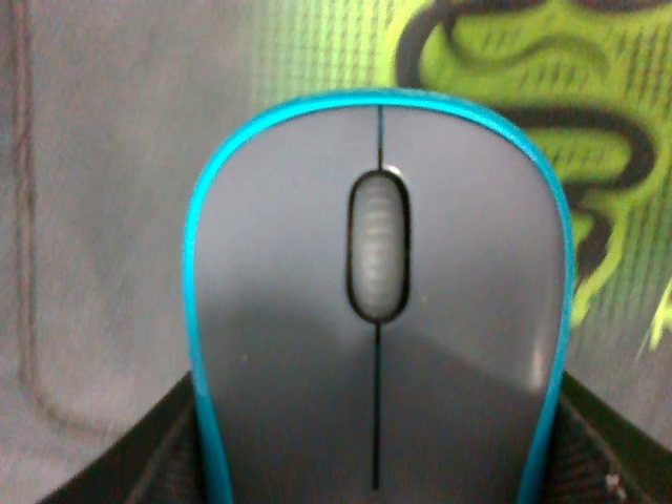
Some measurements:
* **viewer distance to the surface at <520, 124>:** 152mm
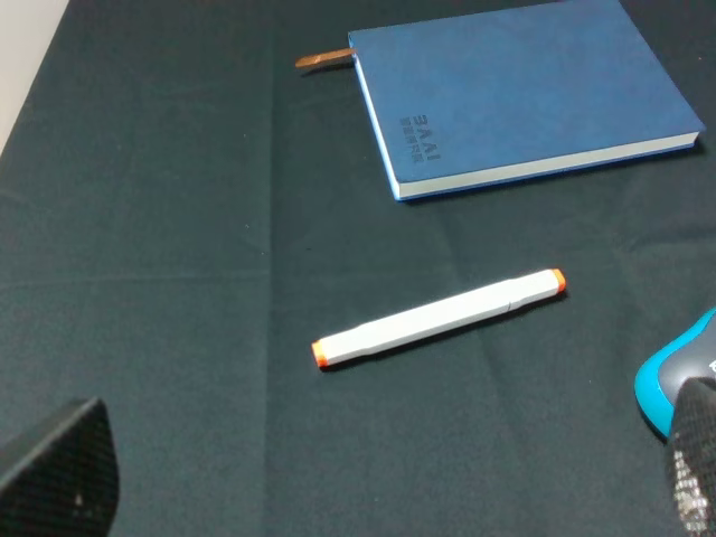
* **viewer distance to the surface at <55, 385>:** 371mm
